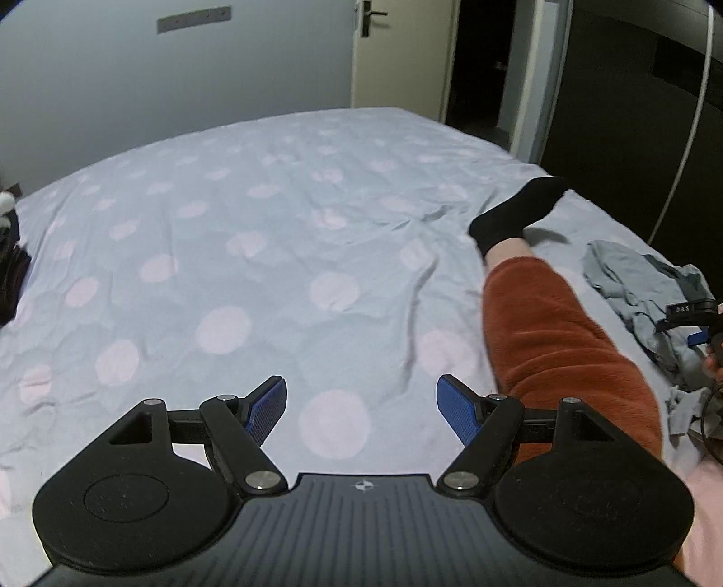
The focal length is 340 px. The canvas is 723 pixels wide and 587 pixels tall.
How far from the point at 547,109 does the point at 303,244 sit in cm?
180.6

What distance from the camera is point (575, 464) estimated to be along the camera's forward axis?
56 mm

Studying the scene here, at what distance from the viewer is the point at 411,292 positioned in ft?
1.412

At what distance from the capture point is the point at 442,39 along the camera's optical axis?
1.747 metres

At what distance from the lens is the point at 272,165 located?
72.6 centimetres

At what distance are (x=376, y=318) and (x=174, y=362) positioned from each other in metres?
0.241

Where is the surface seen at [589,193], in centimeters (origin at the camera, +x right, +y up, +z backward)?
(125.9, 59.7, -147.4)

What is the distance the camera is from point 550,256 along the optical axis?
529 millimetres

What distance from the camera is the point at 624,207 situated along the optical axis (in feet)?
4.249

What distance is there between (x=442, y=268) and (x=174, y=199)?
54.2cm

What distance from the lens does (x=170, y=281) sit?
42.1cm

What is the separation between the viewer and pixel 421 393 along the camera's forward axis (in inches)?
12.90

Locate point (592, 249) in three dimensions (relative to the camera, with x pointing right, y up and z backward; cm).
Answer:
(43.1, 9.9, -51.5)

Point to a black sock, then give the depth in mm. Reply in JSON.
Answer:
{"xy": [515, 212], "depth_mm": 520}

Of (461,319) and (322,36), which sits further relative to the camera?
(322,36)

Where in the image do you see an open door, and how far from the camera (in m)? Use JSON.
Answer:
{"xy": [398, 54], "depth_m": 1.704}

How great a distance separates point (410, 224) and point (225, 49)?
1634 mm

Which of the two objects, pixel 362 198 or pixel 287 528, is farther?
pixel 362 198

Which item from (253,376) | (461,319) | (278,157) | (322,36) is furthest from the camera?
(322,36)
